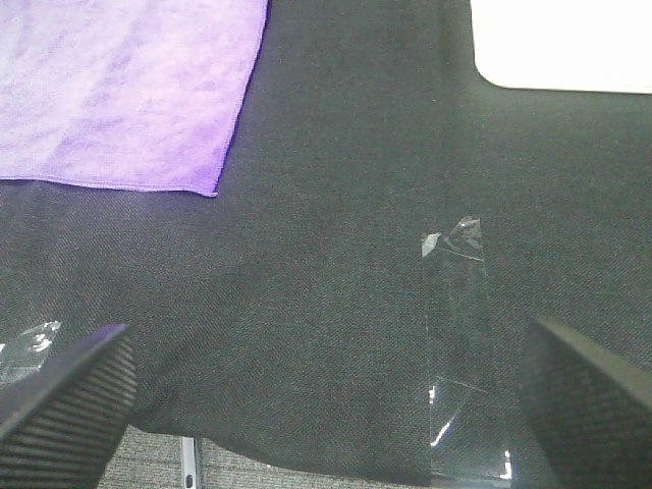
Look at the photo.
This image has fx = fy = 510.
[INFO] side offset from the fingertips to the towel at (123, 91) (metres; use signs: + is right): -0.18
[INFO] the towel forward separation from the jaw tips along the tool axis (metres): 0.38
